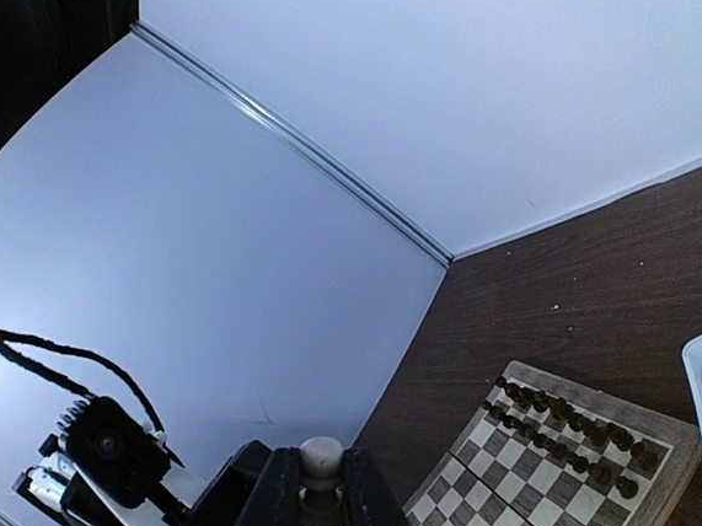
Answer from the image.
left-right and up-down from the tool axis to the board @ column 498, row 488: right: 0.191 meters / down: 0.291 meters
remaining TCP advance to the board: 0.164 meters
